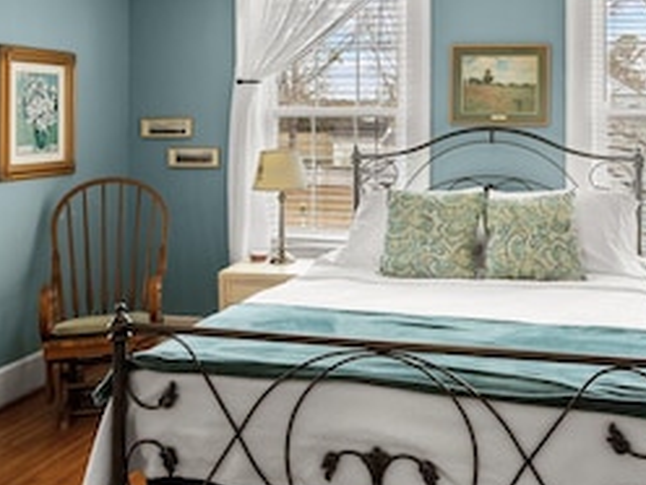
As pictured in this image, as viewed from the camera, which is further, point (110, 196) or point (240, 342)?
point (110, 196)

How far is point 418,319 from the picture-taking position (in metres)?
2.94

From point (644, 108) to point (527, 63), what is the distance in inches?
27.5

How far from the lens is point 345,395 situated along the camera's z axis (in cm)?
247

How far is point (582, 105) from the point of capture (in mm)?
4359

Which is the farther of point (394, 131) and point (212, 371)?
point (394, 131)

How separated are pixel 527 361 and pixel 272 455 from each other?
81 centimetres

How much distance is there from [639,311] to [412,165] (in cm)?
193

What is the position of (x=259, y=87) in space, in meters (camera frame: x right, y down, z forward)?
(-0.38, -0.95, 4.98)

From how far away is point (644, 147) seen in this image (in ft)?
14.2

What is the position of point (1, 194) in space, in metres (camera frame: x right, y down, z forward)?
(-1.59, -0.27, 4.37)

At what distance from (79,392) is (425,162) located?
83.7 inches

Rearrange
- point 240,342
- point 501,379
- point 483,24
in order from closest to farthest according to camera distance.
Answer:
point 501,379, point 240,342, point 483,24

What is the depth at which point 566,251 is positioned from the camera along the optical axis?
11.8ft

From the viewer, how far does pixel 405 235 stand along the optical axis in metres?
3.82

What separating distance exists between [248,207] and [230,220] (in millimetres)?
134

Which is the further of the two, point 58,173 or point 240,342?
point 58,173

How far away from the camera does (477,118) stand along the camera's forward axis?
456 centimetres

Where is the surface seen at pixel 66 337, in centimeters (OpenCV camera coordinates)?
(-119, 42, 419)

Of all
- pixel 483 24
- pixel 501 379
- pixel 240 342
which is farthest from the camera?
pixel 483 24

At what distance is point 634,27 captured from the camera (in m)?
4.25

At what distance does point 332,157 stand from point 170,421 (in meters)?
2.51

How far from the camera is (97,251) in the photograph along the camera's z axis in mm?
4946
